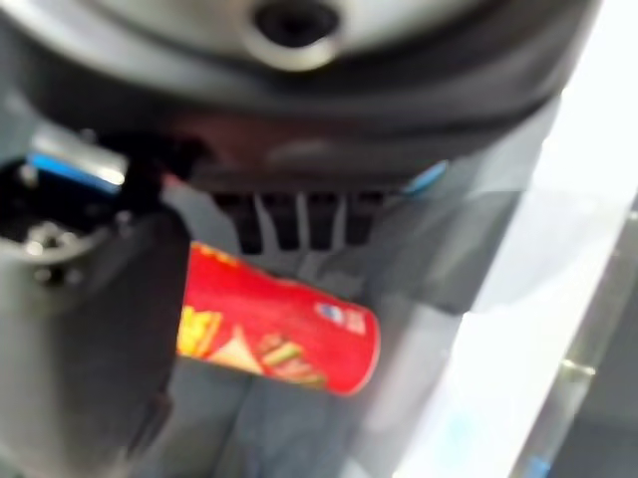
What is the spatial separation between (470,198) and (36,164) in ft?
0.59

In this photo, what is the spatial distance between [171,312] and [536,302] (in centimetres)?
15.0

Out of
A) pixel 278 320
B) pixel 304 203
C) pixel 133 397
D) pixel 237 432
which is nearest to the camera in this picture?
pixel 133 397

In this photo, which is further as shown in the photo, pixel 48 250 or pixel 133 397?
pixel 133 397

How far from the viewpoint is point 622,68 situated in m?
0.12

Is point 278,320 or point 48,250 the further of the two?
point 278,320

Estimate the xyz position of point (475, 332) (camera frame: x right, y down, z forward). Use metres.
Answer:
(0.076, 0.040, 0.146)

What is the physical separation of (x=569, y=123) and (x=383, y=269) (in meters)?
0.14

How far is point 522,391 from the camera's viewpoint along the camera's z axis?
13.7cm

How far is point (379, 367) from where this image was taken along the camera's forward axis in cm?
19.8

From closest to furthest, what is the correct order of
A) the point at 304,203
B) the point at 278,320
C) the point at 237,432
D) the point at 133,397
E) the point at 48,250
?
the point at 48,250, the point at 133,397, the point at 304,203, the point at 278,320, the point at 237,432

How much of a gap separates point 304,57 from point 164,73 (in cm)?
2.0

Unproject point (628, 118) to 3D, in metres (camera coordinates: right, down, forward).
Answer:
(0.130, -0.055, 0.123)

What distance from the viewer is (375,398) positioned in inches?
7.63

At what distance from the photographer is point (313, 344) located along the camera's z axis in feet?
0.62

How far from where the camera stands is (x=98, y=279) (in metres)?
0.06

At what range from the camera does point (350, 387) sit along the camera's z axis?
20.1 centimetres

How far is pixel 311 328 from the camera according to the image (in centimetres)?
19.0

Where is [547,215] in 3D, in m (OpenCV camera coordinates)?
(0.103, -0.015, 0.134)

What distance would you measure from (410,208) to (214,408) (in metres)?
0.34

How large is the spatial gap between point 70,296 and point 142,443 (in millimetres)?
79

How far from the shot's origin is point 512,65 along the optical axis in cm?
4.3

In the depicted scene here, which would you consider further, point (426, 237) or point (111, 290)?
point (426, 237)
